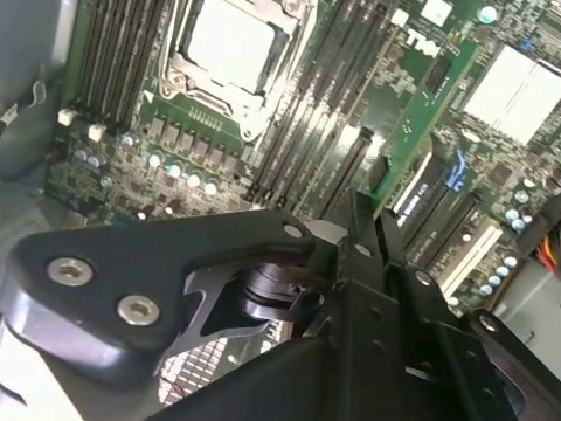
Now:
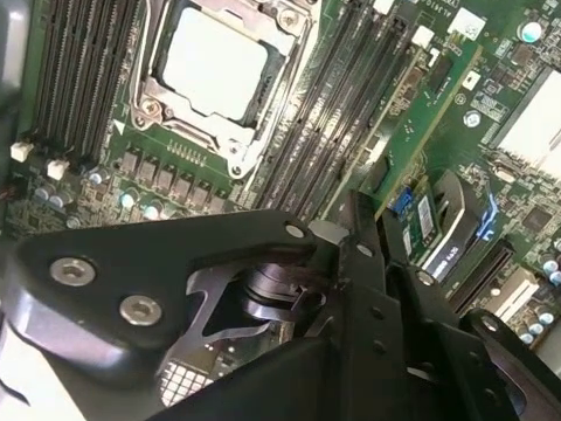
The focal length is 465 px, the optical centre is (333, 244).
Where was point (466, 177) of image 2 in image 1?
[440, 137]
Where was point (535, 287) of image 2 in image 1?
[499, 232]
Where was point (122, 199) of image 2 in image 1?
[149, 159]
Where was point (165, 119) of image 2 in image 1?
[188, 89]
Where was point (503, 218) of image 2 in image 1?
[471, 173]
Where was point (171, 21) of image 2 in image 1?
[195, 6]
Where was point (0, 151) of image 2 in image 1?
[48, 117]
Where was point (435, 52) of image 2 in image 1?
[412, 32]
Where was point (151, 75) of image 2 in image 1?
[177, 51]
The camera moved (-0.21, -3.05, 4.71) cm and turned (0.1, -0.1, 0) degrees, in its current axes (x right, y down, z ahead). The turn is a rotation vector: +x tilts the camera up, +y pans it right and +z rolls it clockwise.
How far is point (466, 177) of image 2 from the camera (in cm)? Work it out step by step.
Match in image 1: (440, 137)
Lens distortion: small
With the camera's turn undone = (440, 137) rotated by (-0.1, 0.1, 0) degrees = (441, 138)
Disparity in y = 138 − 177 = -39 px
Pixels from centre = 138 − 244 = -106 px
Depth = (focal length × move down − pixels from centre × move ahead) / disparity = (465 × (-3.05) − (-106) × 4.71) / (-39) = (-1418.25 − (-499.26)) / (-39) = -918.99 / (-39) = 23.6 cm
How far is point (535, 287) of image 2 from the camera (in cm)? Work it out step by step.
Match in image 1: (499, 232)
Lens distortion: small
With the camera's turn undone = (499, 232) rotated by (-0.1, 0.1, 0) degrees = (500, 233)
Disparity in y = 233 − 287 = -54 px
Pixels from centre = 233 − 244 = -11 px
Depth = (focal length × move down − pixels from centre × move ahead) / disparity = (465 × (-3.05) − (-11) × 4.71) / (-54) = (-1418.25 − (-51.81)) / (-54) = -1366.44 / (-54) = 25.3 cm
